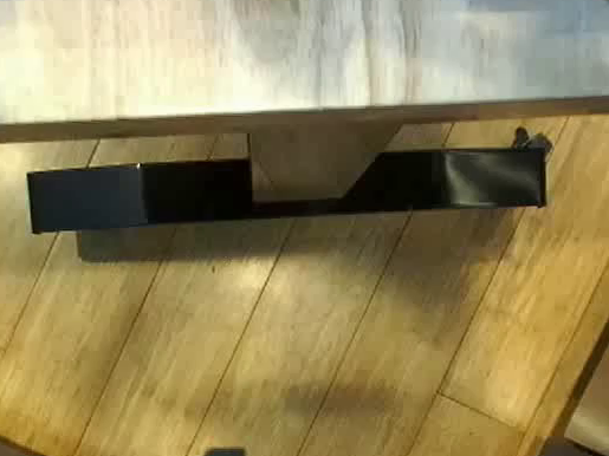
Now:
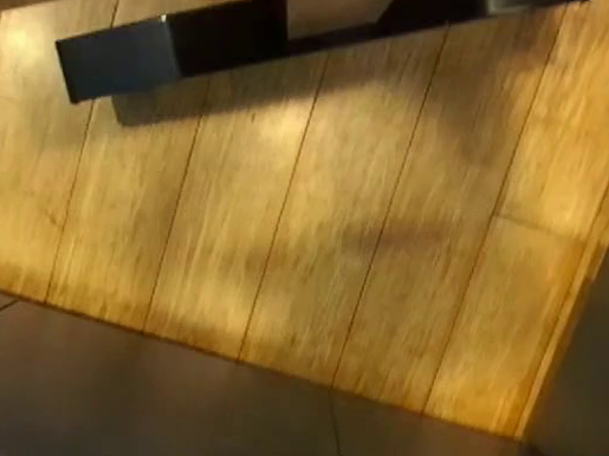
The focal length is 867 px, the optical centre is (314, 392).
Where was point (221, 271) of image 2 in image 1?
[159, 414]
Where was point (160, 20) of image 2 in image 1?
[134, 168]
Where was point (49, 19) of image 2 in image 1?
[26, 153]
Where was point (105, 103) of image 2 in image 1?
[69, 236]
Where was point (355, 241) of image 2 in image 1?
[298, 402]
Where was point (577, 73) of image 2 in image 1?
[530, 271]
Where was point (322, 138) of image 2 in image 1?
[278, 298]
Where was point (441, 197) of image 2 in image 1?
[388, 370]
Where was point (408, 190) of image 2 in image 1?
[357, 359]
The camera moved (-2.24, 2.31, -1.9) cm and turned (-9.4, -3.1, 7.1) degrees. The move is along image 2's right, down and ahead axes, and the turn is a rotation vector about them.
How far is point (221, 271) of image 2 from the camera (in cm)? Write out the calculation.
In image 1: (159, 414)
Lens distortion: small
Corrected for the turn = (159, 414) rotated by (9.4, 3.1, -7.1) degrees = (201, 288)
Shift in x = 201 - 221 = -20 px
Pixels from centre = 201 - 314 = -113 px
Depth = (focal length * move right - pixels from centre * move ahead) / shift = (867 * (-2.24) - (-113) * (-1.9)) / (-20) = (-1942.08 - 214.7) / (-20) = -2156.78 / (-20) = 107.8 cm
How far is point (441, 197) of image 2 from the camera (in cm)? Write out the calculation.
In image 1: (388, 370)
Lens distortion: small
Corrected for the turn = (388, 370) rotated by (9.4, 3.1, -7.1) degrees = (425, 213)
Shift in x = 425 - 441 = -16 px
Pixels from centre = 425 - 314 = 111 px
Depth = (focal length * move right - pixels from centre * move ahead) / shift = (867 * (-2.24) - 111 * (-1.9)) / (-16) = (-1942.08 - (-210.9)) / (-16) = -1731.18 / (-16) = 108.2 cm
